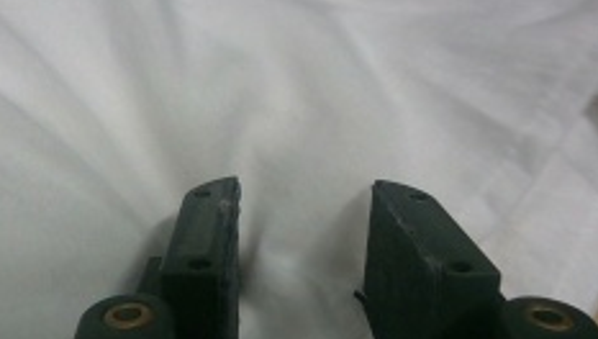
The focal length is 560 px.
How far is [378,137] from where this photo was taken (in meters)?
0.145

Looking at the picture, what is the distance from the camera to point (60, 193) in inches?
4.73

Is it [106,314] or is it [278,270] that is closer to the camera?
[106,314]

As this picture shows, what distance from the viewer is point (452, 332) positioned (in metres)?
0.076

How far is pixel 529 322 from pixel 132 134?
10.0 centimetres

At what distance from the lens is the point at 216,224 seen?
0.288 feet

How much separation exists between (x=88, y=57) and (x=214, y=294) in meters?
0.098

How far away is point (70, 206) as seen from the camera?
0.118 meters

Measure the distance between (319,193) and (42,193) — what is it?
62 mm

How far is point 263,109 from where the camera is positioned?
149 millimetres

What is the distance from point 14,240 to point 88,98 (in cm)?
4.3

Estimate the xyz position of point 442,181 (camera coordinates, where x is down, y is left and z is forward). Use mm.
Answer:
(3, -36, 145)

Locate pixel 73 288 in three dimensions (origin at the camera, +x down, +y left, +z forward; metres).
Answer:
(0.024, 0.046, 0.109)

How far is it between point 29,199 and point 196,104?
0.159 feet

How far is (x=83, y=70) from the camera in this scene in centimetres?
14.5

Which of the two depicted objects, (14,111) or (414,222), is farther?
(14,111)

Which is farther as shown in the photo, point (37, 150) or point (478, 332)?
point (37, 150)

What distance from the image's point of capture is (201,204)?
0.096 m

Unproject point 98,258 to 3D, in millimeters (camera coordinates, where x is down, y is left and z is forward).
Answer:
(19, 42, 113)

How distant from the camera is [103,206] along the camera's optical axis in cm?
12.0
